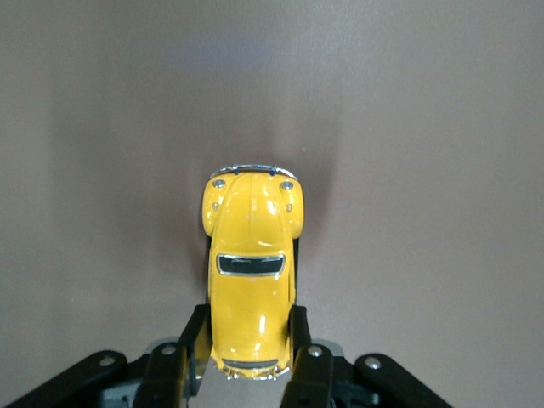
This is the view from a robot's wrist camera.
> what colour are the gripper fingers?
black
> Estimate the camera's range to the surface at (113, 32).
5.7 in
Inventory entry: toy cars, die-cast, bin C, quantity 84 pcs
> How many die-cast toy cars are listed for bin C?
Bin C lists 84 pcs.
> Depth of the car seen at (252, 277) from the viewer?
5.6 in
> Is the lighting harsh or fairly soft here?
fairly soft, slightly dim
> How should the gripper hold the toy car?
gently, by its sides
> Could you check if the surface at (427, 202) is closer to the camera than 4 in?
no
